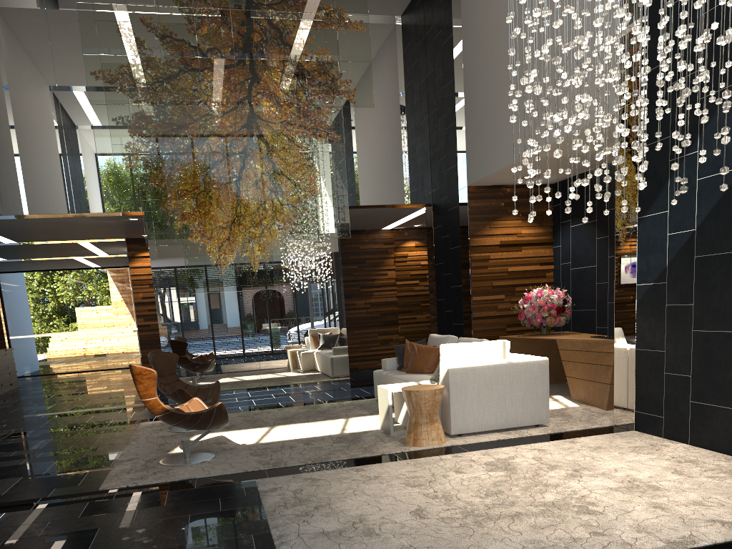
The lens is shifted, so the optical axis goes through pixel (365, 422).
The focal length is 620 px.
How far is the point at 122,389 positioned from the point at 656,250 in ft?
32.6

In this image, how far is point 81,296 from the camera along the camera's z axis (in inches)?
668

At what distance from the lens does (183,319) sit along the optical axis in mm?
9096

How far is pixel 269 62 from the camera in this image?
797 cm

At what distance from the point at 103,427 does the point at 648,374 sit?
20.5 ft

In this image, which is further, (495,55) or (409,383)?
(495,55)

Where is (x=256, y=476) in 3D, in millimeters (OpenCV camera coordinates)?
(-871, 430, 4925)

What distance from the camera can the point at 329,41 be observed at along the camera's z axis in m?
8.11

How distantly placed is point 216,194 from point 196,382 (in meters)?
2.74

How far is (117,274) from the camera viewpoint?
56.1 feet

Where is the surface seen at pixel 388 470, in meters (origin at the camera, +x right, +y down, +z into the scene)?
(0.18, 0.37, 4.81)

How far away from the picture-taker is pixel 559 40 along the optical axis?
3.47 meters

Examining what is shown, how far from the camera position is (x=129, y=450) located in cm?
620

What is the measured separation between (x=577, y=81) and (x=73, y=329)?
16.5 m

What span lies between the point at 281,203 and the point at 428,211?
8.99 feet

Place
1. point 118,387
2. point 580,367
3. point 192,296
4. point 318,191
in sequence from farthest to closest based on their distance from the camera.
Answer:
point 118,387, point 192,296, point 318,191, point 580,367

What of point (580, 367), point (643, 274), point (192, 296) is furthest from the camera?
point (192, 296)

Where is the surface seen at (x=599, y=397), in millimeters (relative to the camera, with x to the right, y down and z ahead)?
(2567, -280, 6779)

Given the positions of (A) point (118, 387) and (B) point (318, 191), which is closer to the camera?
(B) point (318, 191)

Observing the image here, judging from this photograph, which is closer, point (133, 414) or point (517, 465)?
point (517, 465)

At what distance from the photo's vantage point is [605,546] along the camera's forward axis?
311 centimetres

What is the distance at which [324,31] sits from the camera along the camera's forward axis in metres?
8.07

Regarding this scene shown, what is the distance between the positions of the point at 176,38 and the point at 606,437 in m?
7.00
